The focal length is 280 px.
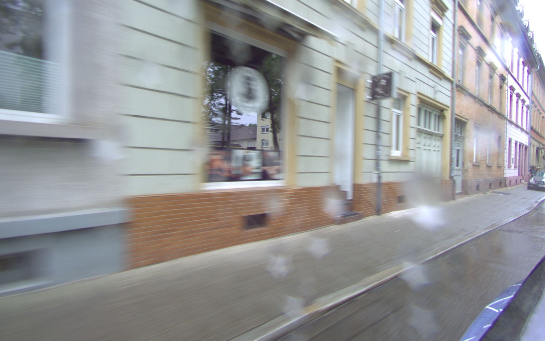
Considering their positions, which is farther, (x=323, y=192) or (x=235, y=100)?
(x=323, y=192)

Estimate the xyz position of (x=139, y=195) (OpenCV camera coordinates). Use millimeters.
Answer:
(-1623, 338, 3533)

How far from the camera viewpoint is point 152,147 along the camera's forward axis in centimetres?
368

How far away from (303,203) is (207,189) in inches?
81.4

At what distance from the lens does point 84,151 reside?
3.15 m

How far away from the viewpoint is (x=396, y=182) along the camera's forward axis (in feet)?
26.7

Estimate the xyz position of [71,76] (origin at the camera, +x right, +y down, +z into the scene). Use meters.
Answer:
(-2.16, -0.95, 3.07)

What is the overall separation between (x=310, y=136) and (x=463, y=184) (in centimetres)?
1145

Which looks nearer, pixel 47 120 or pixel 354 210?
pixel 47 120

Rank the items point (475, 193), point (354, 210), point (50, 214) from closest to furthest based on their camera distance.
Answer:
point (50, 214)
point (354, 210)
point (475, 193)

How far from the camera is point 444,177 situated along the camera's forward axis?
11439 millimetres

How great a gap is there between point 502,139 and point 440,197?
39.0 feet

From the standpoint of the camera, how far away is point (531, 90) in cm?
2674

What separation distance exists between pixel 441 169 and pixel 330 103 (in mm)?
7875

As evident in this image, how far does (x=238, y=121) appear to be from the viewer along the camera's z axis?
10.5 m

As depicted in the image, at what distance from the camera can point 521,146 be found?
2310 centimetres

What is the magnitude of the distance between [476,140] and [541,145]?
28.9m

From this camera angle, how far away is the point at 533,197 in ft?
44.8

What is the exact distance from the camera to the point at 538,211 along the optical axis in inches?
399

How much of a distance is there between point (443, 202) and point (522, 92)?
1928 cm

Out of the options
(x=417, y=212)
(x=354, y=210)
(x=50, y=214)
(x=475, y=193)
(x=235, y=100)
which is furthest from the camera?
(x=475, y=193)

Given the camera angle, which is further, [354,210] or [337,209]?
[354,210]

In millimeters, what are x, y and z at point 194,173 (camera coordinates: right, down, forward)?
(-1075, 84, 4077)
